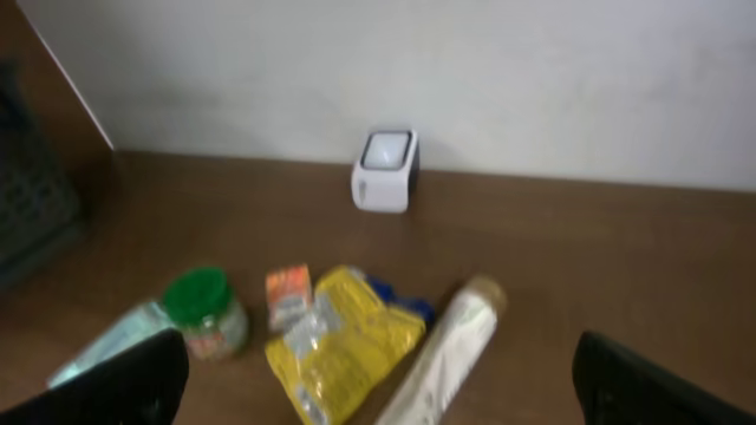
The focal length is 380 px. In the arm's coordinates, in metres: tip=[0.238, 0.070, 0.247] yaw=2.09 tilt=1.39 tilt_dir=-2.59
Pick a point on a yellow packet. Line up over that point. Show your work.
Yellow packet: at (350, 340)
Going straight down, the gripper lands: below the picture
Error right in the picture: about -0.058 m
Error up in the picture: about 0.176 m
Picture right, in the arm's axes = (cos(yaw), sin(yaw)) = (cos(2.09), sin(2.09)) = (-0.496, 0.868)
Picture up, in the arm's axes = (-sin(yaw), cos(yaw)) = (-0.868, -0.496)
Move = error right * picture right + error up * picture up = -0.058 * (-0.496, 0.868) + 0.176 * (-0.868, -0.496) = (-0.124, -0.138) m
New position = tip + move = (0.238, 0.070) + (-0.124, -0.138) = (0.114, -0.068) m
Distance to move = sqrt((-0.124)^2 + (-0.138)^2) = 0.186 m
Lined up to begin with (within 0.02 m)? 0.186 >= 0.02, so no
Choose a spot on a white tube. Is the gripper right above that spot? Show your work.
White tube: at (457, 340)
Going straight down, the gripper lands: below the picture
Error right in the picture: about 0.042 m
Error up in the picture: about 0.152 m
Picture right, in the arm's axes = (cos(yaw), sin(yaw)) = (cos(2.09), sin(2.09)) = (-0.496, 0.868)
Picture up, in the arm's axes = (-sin(yaw), cos(yaw)) = (-0.868, -0.496)
Move = error right * picture right + error up * picture up = 0.042 * (-0.496, 0.868) + 0.152 * (-0.868, -0.496) = (-0.153, -0.039) m
New position = tip + move = (0.238, 0.070) + (-0.153, -0.039) = (0.085, 0.031) m
Distance to move = sqrt((-0.153)^2 + (-0.039)^2) = 0.158 m
Lined up (within 0.02 m)? 0.158 >= 0.02, so no
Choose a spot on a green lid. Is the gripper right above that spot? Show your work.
Green lid: at (197, 295)
Going straight down, the gripper lands: below the picture
Error right in the picture: about -0.207 m
Error up in the picture: about 0.205 m
Picture right, in the arm's axes = (cos(yaw), sin(yaw)) = (cos(2.09), sin(2.09)) = (-0.496, 0.868)
Picture up, in the arm's axes = (-sin(yaw), cos(yaw)) = (-0.868, -0.496)
Move = error right * picture right + error up * picture up = -0.207 * (-0.496, 0.868) + 0.205 * (-0.868, -0.496) = (-0.075, -0.281) m
New position = tip + move = (0.238, 0.070) + (-0.075, -0.281) = (0.163, -0.211) m
Distance to move = sqrt((-0.075)^2 + (-0.281)^2) = 0.291 m
Lined up (within 0.02 m)? 0.291 >= 0.02, so no
